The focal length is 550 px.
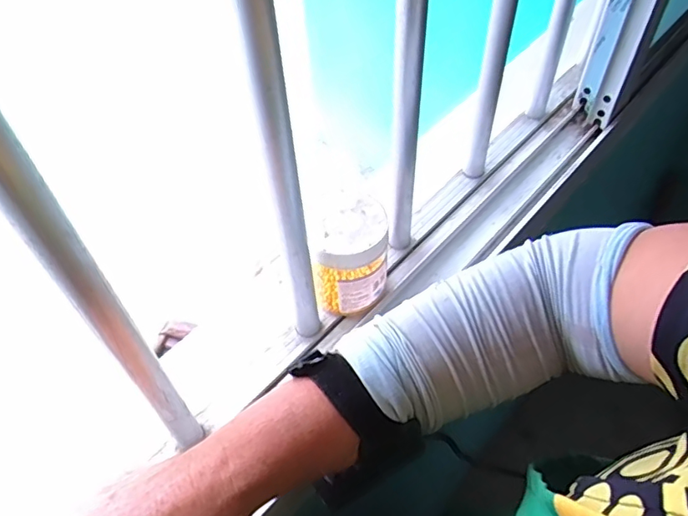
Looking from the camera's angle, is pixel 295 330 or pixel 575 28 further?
pixel 575 28

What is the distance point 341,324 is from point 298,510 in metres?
0.905

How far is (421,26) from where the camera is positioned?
32.3cm

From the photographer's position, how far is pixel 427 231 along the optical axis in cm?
49.5

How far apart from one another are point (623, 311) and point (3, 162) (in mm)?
257

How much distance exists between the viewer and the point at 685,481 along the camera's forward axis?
0.198 meters

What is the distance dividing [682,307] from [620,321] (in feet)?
0.111

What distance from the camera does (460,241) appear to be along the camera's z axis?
484 mm

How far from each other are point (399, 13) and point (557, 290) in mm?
182

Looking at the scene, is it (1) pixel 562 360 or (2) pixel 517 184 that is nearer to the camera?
(1) pixel 562 360

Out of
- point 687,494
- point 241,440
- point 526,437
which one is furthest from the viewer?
point 526,437

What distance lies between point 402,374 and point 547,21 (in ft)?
1.320

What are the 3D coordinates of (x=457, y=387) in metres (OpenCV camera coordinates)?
(0.060, 0.068, 0.287)

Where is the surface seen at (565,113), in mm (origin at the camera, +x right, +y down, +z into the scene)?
(244, -158, 596)

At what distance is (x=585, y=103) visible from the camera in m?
0.578

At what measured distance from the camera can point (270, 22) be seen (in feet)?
0.769

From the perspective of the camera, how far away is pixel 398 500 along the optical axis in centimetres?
111.3

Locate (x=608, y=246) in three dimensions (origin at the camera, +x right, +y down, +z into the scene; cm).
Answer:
(13.5, -0.6, 27.7)

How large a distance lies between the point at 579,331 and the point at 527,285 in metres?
0.034

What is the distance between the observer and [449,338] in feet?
0.942

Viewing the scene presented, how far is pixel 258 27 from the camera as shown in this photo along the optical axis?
0.234 m

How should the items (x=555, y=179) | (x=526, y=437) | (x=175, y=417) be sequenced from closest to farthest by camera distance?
1. (x=175, y=417)
2. (x=555, y=179)
3. (x=526, y=437)

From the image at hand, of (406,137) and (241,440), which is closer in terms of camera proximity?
(241,440)
